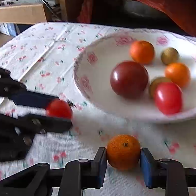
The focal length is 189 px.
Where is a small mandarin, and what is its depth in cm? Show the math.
Location: (123, 152)
Endpoints: (123, 134), (123, 171)
Apparent size = 171 − 134 = 37 px
Physical size ≈ 2.9 cm
Distance = focal length × physical size ÷ apparent size = 189 × 2.9 ÷ 37 = 14.8 cm
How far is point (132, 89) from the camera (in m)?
0.195
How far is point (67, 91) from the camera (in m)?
0.233
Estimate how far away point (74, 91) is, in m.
0.232
